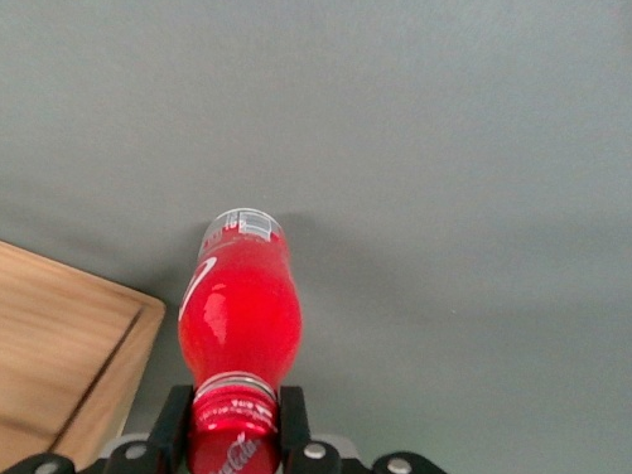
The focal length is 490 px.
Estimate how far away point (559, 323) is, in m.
0.378
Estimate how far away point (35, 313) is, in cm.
28.4
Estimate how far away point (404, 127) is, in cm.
33.3
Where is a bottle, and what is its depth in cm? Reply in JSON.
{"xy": [236, 315], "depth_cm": 17.8}
